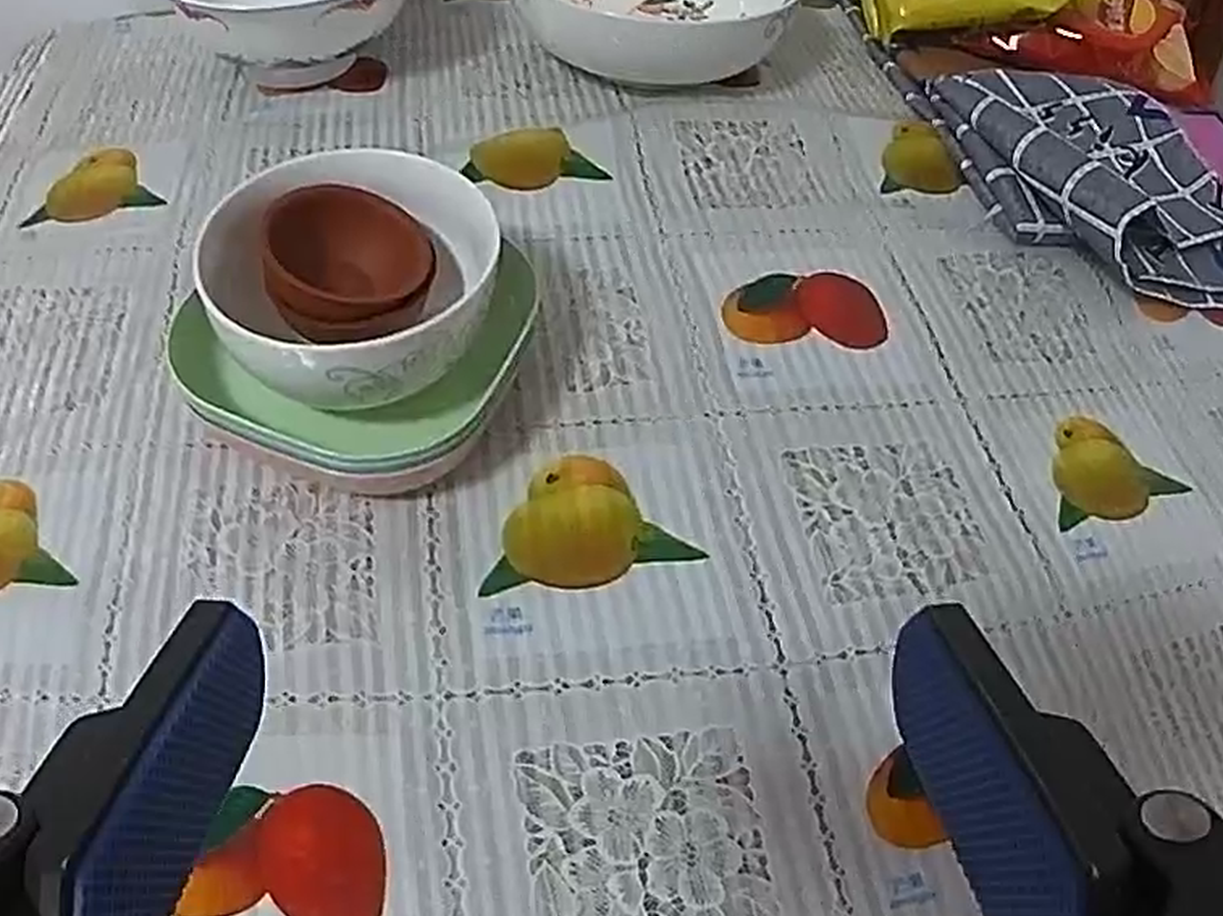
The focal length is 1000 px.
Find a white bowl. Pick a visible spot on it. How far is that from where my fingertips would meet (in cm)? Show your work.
Where the fingertips would meet: at (577, 616), depth ≈ 13.1 cm
White bowl: at (320, 373), depth ≈ 35.4 cm
Forward = object depth − fingertip depth = 35.4 − 13.1 = 22.3 cm
Right of the fingertips ≈ -9.4 cm
Down from the fingertips ≈ -2.9 cm
Total distance = √(forward² + right² + down²) = √(22.3² + (-9.4)² + (-2.9)²) = 24.4 cm
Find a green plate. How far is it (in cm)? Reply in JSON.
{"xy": [419, 425], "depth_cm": 38.0}
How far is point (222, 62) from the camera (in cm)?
62.5
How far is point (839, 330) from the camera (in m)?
0.48
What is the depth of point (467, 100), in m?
0.60
